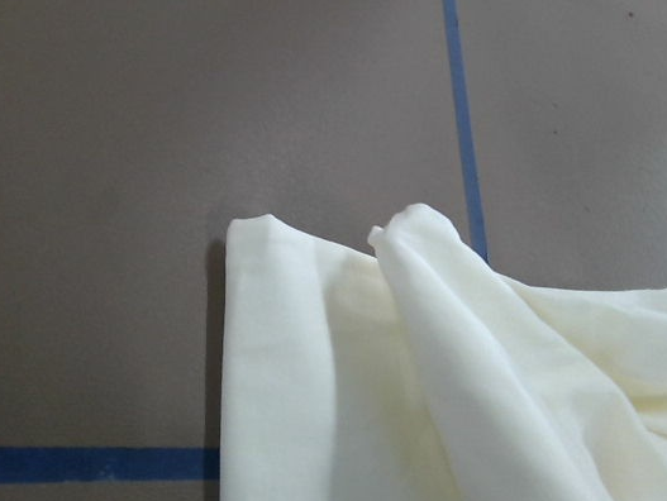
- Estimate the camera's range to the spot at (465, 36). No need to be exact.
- around 13 inches
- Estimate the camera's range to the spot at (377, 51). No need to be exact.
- around 12 inches
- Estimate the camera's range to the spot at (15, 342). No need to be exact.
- around 7 inches
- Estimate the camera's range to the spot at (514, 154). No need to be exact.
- around 13 inches
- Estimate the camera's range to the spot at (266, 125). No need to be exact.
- around 10 inches
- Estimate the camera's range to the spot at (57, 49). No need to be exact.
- around 8 inches
